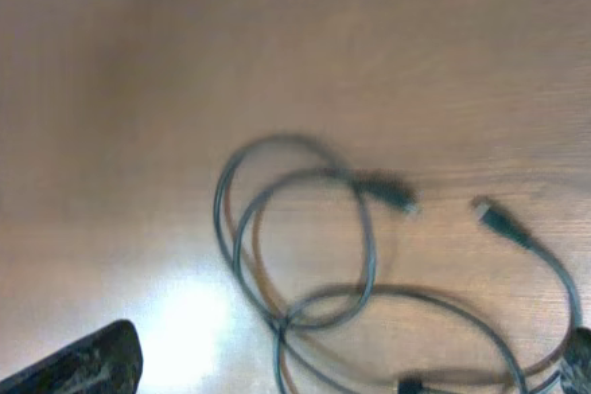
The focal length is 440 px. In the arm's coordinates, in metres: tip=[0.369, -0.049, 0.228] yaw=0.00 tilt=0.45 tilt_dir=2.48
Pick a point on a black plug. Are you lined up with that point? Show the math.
Black plug: pixel (496, 217)
Going straight down, the gripper lands at: (476, 192)
Offset right in the picture ≈ 0.014 m
Offset up in the picture ≈ -0.017 m
Picture right, in the arm's axes = (cos(yaw), sin(yaw)) = (cos(0.00), sin(0.00)) = (1.000, 0.000)
Picture up, in the arm's axes = (-sin(yaw), cos(yaw)) = (0.000, 1.000)
Move = offset right × picture right + offset up × picture up = 0.014 × (1.000, 0.000) + (-0.017) × (0.000, 1.000) = (0.014, -0.017) m
New position = tip + move = (0.369, -0.049) + (0.014, -0.017) = (0.383, -0.066) m
Distance to move = √(0.014² + (-0.017)²) = 0.022 m
Lined up (within 0.02 m)? 0.022 ≥ 0.02, so no
